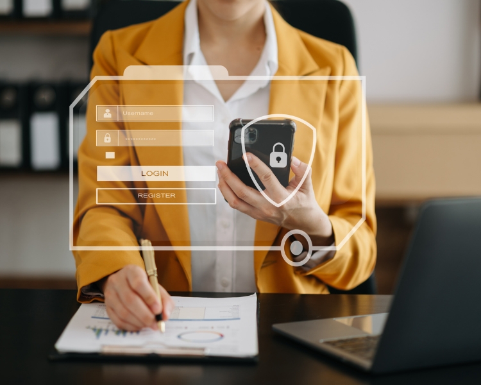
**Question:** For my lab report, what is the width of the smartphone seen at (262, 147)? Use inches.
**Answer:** About 3.5 inches.

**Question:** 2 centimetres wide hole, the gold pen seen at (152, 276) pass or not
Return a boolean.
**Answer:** True

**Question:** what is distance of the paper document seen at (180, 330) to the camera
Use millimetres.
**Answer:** 868 millimetres from the camera.

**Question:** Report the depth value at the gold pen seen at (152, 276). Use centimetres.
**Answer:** Estimated at 91.0 centimetres.

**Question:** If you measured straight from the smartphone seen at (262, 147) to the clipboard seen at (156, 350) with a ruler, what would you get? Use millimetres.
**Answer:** approx 310 millimetres

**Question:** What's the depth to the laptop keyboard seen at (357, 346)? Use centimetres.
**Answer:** The camera is 82.2 centimetres from the laptop keyboard seen at (357, 346).

